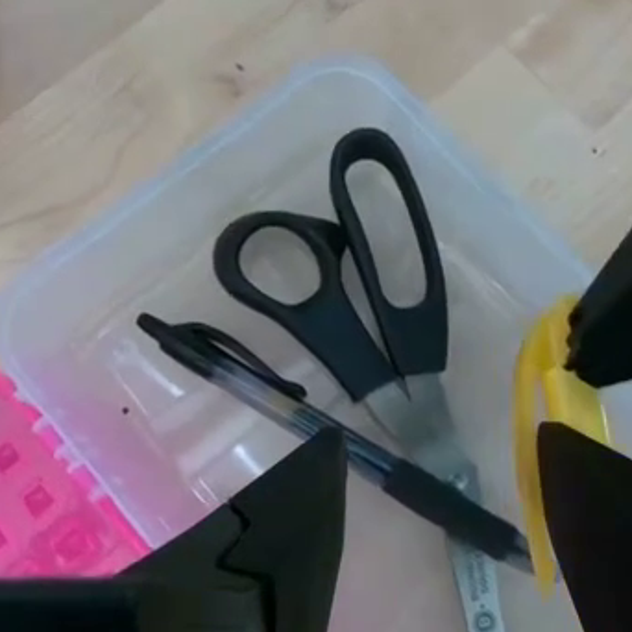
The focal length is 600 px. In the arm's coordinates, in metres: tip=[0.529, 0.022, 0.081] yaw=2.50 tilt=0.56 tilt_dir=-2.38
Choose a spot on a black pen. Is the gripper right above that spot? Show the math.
Black pen: at (191, 342)
Spot straight below the gripper: (394, 452)
Gap right in the image ≈ -0.061 m
Gap up in the image ≈ 0.032 m
Image right, in the arm's axes = (cos(yaw), sin(yaw)) = (cos(2.50), sin(2.50)) = (-0.801, 0.598)
Image up, in the arm's axes = (-sin(yaw), cos(yaw)) = (-0.598, -0.801)
Move = gap right × image right + gap up × image up = -0.061 × (-0.801, 0.598) + 0.032 × (-0.598, -0.801) = (0.030, -0.062) m
New position = tip + move = (0.529, 0.022) + (0.030, -0.062) = (0.559, -0.040) m
Distance to move = √(0.030² + (-0.062)²) = 0.069 m
Lined up (within 0.02 m)? 0.069 ≥ 0.02, so no
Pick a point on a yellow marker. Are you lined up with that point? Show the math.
Yellow marker: at (573, 407)
Spot straight below the gripper: (394, 452)
Gap right in the image ≈ 0.023 m
Gap up in the image ≈ 0.006 m
Image right, in the arm's axes = (cos(yaw), sin(yaw)) = (cos(2.50), sin(2.50)) = (-0.801, 0.598)
Image up, in the arm's axes = (-sin(yaw), cos(yaw)) = (-0.598, -0.801)
Move = gap right × image right + gap up × image up = 0.023 × (-0.801, 0.598) + 0.006 × (-0.598, -0.801) = (-0.022, 0.009) m
New position = tip + move = (0.529, 0.022) + (-0.022, 0.009) = (0.507, 0.031) m
Distance to move = √((-0.022)² + 0.009²) = 0.024 m
Lined up (within 0.02 m)? 0.024 ≥ 0.02, so no
